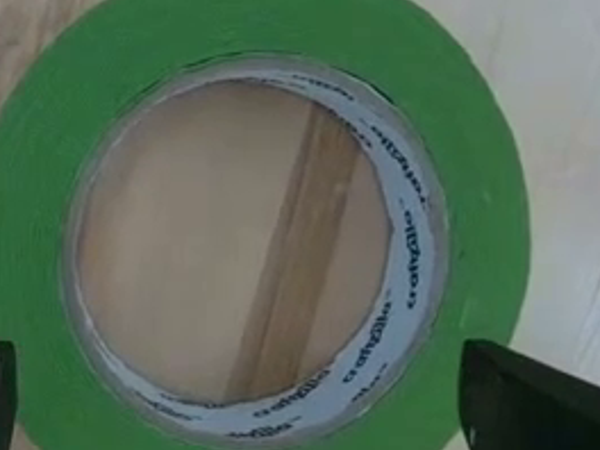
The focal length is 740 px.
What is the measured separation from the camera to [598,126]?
8.27 inches

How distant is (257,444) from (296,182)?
0.063m

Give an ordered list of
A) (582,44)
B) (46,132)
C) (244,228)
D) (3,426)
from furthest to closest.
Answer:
(582,44)
(244,228)
(46,132)
(3,426)

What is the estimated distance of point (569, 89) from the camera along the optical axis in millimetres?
206

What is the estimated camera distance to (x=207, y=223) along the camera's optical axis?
17.0 centimetres

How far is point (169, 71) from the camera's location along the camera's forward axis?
15.9cm

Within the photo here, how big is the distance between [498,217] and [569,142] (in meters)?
0.038

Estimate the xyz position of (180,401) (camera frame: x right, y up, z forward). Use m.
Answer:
(-0.028, -0.042, 0.171)

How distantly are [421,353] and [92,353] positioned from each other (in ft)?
0.262

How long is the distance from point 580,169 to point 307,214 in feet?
0.259

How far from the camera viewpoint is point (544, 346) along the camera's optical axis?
21.3 cm

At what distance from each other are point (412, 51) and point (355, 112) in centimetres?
1.8

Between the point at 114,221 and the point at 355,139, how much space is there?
0.060 meters

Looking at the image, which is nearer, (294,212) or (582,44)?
(294,212)

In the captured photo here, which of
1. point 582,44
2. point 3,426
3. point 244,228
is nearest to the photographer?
point 3,426

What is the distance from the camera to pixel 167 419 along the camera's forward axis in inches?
6.68

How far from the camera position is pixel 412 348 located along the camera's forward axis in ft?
0.611

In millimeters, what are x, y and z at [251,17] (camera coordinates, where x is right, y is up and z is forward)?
(-11, 45, 161)

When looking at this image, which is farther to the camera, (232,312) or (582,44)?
(582,44)

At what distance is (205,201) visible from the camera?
0.557ft

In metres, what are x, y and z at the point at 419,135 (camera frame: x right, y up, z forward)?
(0.027, 0.021, 0.178)

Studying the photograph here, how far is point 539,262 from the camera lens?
210 mm

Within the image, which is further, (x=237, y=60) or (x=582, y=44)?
(x=582, y=44)
